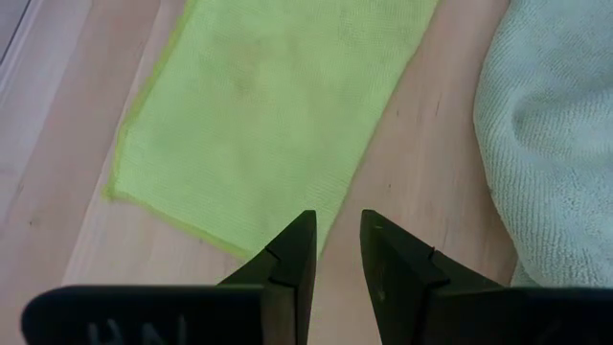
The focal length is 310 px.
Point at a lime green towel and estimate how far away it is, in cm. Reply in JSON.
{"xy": [259, 106], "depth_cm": 20.0}
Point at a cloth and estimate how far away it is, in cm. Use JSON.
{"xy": [543, 102], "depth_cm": 17.7}
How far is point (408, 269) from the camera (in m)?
0.07
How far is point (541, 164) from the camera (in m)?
0.16
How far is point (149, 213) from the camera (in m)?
0.19
